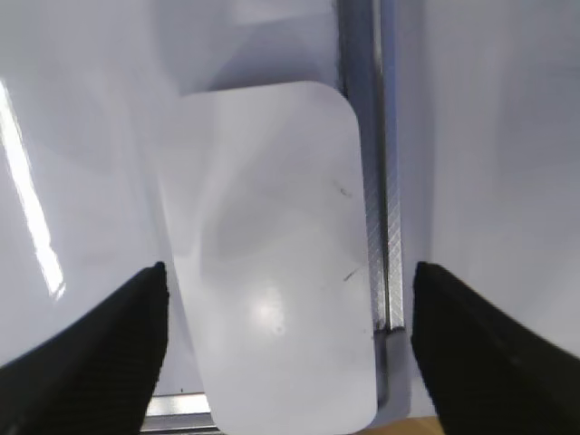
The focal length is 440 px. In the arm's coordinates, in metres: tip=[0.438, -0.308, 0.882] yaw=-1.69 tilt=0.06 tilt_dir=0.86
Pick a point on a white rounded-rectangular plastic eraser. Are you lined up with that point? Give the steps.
White rounded-rectangular plastic eraser: at (276, 263)
Going straight down, the gripper lands at: (289, 258)
Offset right in the image ≈ -0.004 m
Offset up in the image ≈ -0.001 m
Image right, in the arm's axes = (cos(yaw), sin(yaw)) = (cos(-1.69), sin(-1.69)) = (-0.119, -0.993)
Image up, in the arm's axes = (-sin(yaw), cos(yaw)) = (0.993, -0.119)
Move = offset right × image right + offset up × image up = -0.004 × (-0.119, -0.993) + (-0.001) × (0.993, -0.119) = (-0.001, 0.004) m
New position = tip + move = (0.438, -0.308) + (-0.001, 0.004) = (0.437, -0.304) m
Distance to move = √((-0.001)² + 0.004²) = 0.004 m
Lined up (within 0.02 m)? 0.004 < 0.02, so yes
